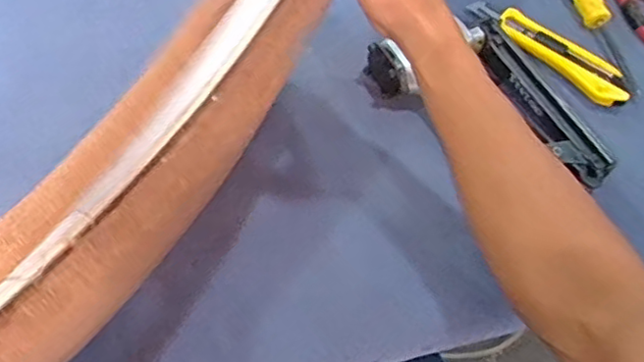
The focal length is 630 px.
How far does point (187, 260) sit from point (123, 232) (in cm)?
19.2

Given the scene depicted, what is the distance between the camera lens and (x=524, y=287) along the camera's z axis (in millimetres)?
418

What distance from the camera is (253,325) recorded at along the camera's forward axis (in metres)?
0.483

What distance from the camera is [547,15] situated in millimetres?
636

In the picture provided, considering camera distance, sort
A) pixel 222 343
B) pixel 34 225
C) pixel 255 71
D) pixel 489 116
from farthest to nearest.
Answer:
pixel 222 343 > pixel 489 116 > pixel 255 71 > pixel 34 225

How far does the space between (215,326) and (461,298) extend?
188 millimetres

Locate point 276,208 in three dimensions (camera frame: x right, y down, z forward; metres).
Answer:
(-0.037, 0.022, 0.512)

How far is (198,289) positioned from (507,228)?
0.756 feet

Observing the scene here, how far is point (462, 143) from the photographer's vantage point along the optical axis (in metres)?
0.419

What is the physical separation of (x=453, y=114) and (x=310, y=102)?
17.5 cm

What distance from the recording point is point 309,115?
0.552 meters

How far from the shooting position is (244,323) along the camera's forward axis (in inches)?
18.99

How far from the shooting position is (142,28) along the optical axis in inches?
22.94

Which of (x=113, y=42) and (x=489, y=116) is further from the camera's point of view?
(x=113, y=42)

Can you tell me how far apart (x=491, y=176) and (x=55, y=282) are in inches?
10.35

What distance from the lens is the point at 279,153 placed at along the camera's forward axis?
528 mm

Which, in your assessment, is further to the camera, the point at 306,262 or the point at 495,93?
the point at 306,262

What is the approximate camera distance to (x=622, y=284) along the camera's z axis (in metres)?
0.385

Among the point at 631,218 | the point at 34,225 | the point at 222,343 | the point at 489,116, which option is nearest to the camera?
the point at 34,225

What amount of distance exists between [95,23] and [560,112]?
0.428m

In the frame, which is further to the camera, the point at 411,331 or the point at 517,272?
the point at 411,331

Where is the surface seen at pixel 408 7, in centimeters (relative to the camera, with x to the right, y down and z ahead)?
(5.4, -10.8, 39.0)

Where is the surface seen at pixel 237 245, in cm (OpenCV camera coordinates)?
(-6.6, 5.0, 49.9)
